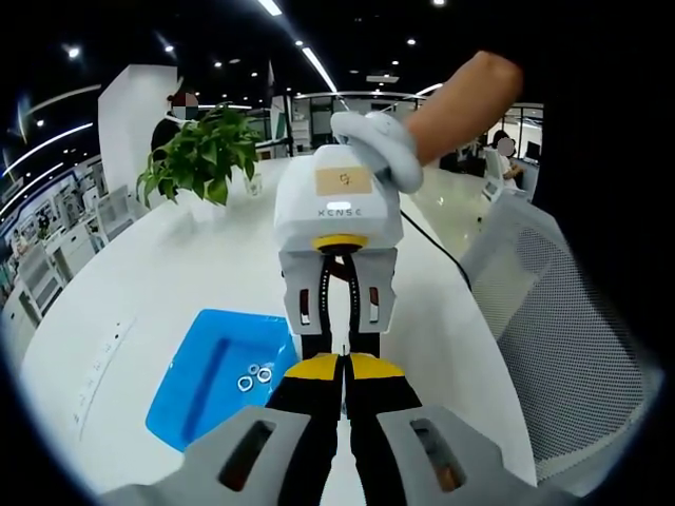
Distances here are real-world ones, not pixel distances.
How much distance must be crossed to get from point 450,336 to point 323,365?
0.214m

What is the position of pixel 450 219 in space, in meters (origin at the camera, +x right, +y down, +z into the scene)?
(1.323, -0.411, 2.455)

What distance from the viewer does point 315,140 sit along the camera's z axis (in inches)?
224.75

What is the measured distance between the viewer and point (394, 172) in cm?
10.6

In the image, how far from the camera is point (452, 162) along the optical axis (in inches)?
173.68

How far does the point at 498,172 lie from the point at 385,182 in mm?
2310

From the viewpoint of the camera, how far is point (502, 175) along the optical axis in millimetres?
1649

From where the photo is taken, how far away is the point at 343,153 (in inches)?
4.10

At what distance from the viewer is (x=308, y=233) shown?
10.2 cm

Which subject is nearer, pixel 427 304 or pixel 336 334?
pixel 336 334

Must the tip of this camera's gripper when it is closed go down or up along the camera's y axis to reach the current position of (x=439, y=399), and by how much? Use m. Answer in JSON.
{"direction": "down", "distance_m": 0.093}

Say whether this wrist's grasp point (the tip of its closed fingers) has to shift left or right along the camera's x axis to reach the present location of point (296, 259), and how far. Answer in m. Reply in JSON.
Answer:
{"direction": "left", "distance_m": 0.036}

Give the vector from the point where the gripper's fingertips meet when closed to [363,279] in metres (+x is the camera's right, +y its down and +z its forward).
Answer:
(0.012, -0.040, 0.043)

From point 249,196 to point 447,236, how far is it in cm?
197.6

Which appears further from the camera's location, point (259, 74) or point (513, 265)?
point (259, 74)

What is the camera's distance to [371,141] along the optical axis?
101 mm

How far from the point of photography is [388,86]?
183.58 inches

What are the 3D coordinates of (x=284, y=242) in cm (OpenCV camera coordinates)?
(-3.1, -0.6, 11.8)

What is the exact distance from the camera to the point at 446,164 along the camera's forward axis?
4.476m

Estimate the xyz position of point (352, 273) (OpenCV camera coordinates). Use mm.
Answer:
(8, 15, 163)

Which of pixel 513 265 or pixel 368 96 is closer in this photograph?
pixel 513 265

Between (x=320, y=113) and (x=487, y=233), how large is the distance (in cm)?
634.6

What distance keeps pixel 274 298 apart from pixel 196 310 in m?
0.136

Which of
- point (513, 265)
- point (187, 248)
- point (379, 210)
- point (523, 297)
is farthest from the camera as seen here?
point (187, 248)

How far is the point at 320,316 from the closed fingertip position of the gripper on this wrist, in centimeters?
4.8

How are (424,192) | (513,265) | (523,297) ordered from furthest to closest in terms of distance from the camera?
(424,192) → (513,265) → (523,297)

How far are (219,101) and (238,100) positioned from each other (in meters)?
0.497
